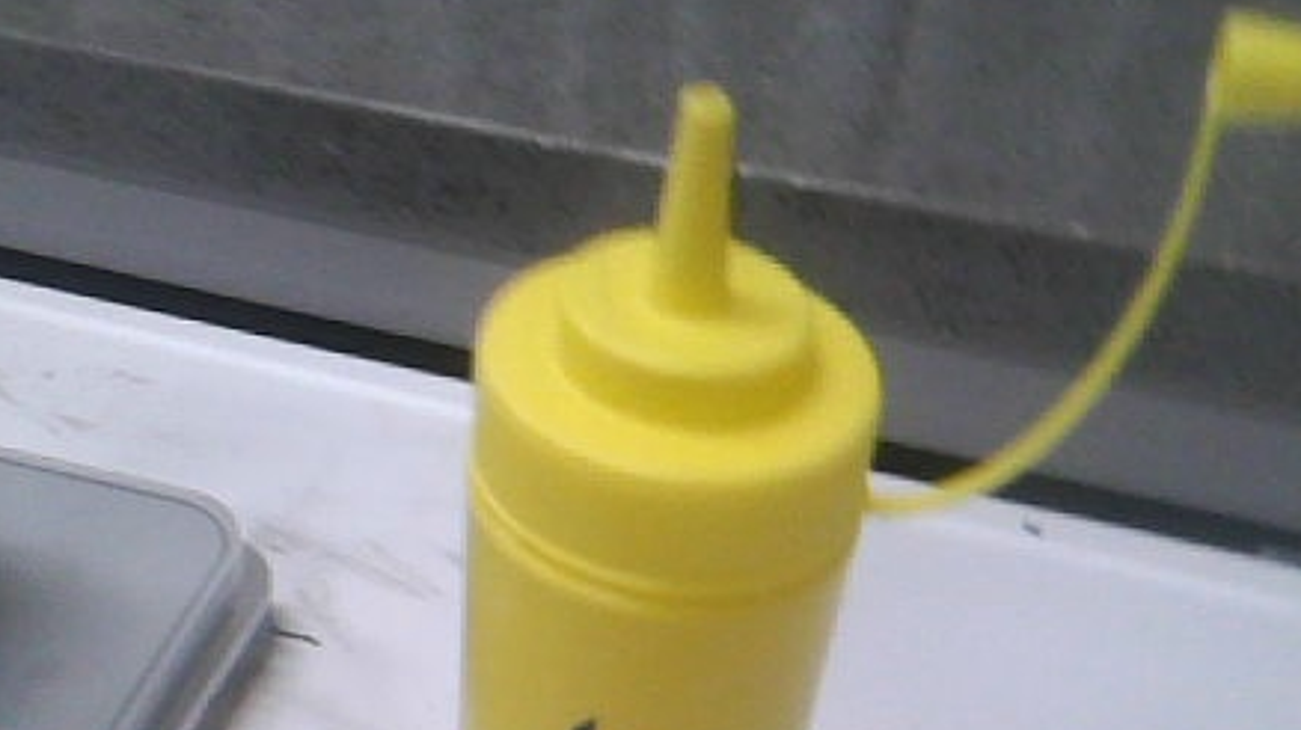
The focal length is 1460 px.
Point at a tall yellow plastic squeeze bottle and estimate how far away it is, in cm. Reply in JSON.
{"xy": [675, 402], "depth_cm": 20.2}
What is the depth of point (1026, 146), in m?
0.446
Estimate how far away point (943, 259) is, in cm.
41.8
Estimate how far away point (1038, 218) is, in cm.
40.9
